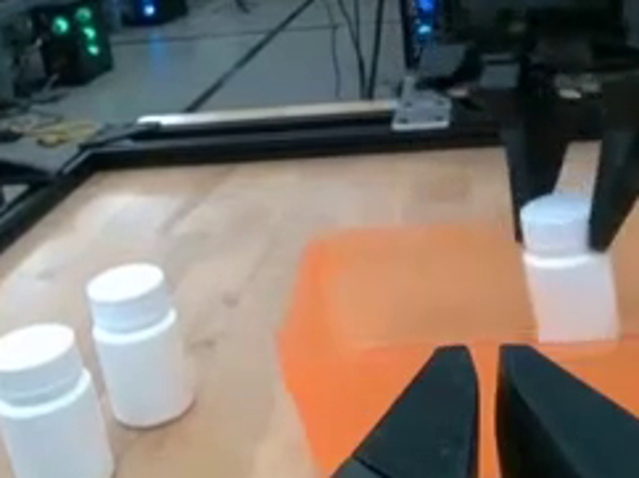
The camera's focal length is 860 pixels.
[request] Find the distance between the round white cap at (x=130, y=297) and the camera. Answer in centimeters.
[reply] 39.1 cm
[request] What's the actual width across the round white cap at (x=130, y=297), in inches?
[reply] 1.3 in
